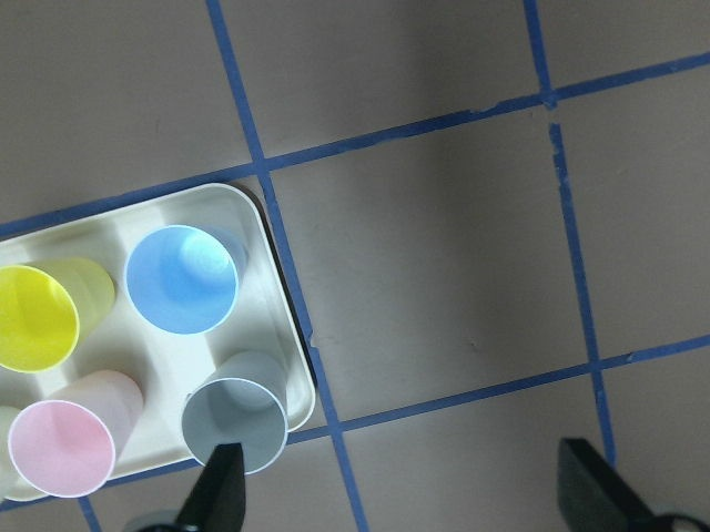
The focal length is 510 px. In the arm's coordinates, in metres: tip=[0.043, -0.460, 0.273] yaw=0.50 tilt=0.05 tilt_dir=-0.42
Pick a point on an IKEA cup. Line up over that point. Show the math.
IKEA cup: at (56, 299)
Where the gripper would land: (365, 285)
Error right in the picture ~ -0.243 m
Error up in the picture ~ 0.002 m
Picture right, in the arm's axes = (cos(yaw), sin(yaw)) = (cos(0.50), sin(0.50)) = (0.878, 0.479)
Picture up, in the arm's axes = (-sin(yaw), cos(yaw)) = (-0.479, 0.878)
Move = error right * picture right + error up * picture up = -0.243 * (0.878, 0.479) + 0.002 * (-0.479, 0.878) = (-0.214, -0.115) m
Goal = tip + move = (0.043, -0.460) + (-0.214, -0.115) = (-0.171, -0.575) m
Distance to move = sqrt((-0.214)**2 + (-0.115)**2) = 0.243 m
Lined up before moving (within 0.02 m)? 0.243 >= 0.02, so no
